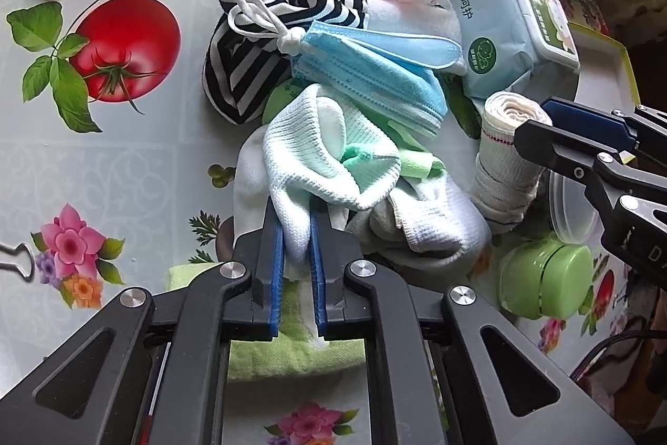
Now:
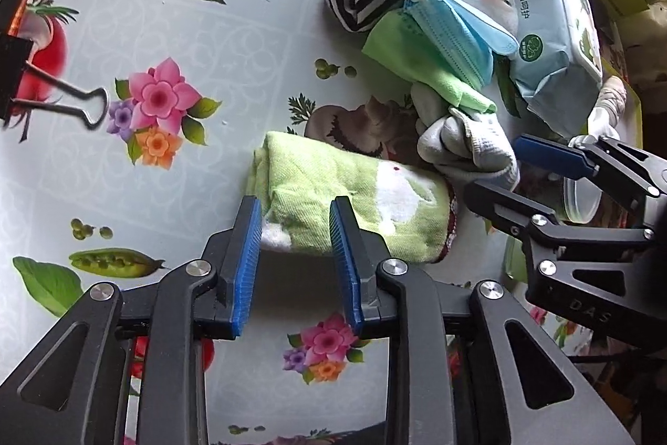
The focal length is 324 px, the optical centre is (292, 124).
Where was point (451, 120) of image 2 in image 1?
[380, 204]
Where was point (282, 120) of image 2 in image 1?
[189, 245]
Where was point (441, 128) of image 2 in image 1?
[369, 218]
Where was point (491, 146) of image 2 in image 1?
[432, 234]
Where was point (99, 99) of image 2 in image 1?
[24, 253]
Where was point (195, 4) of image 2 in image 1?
[75, 140]
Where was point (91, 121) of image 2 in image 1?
[25, 275]
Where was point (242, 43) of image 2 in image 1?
[127, 172]
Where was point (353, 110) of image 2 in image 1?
hidden
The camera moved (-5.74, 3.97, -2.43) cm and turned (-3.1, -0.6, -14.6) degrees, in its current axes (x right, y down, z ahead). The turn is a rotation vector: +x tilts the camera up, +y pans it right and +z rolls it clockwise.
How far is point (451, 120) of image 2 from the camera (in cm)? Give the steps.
Same point in image 1: (380, 204)
Lens distortion: too large to triangulate
Depth ≈ 16.0 cm
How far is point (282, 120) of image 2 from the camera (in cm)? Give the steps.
Same point in image 1: (189, 245)
Lens distortion: too large to triangulate
Depth ≈ 17.6 cm
